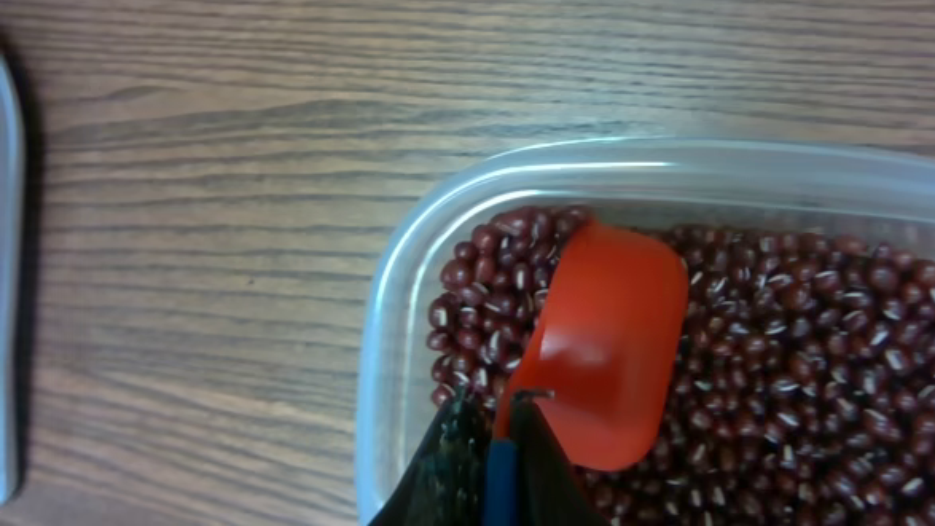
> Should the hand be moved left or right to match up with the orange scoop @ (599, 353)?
right
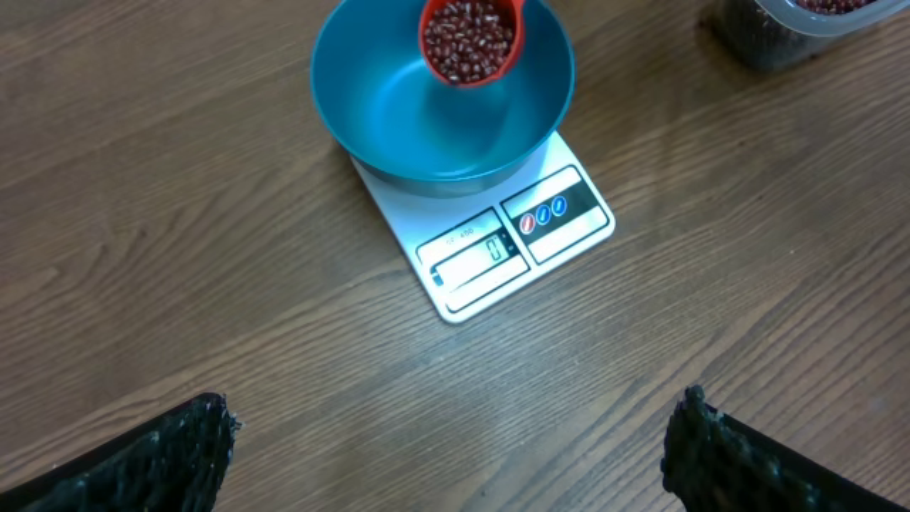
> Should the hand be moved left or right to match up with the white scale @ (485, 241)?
right
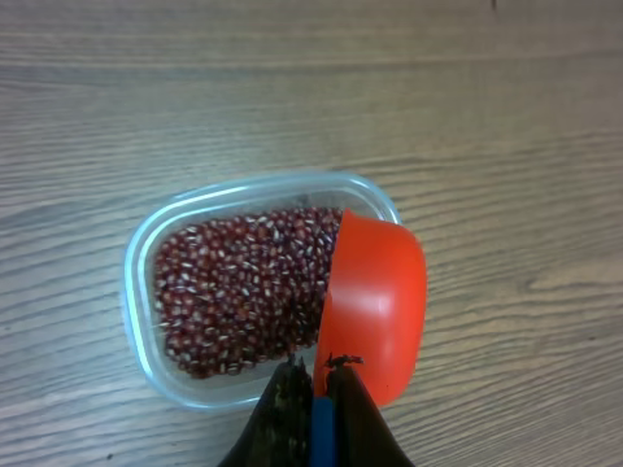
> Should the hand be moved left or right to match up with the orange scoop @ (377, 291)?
right
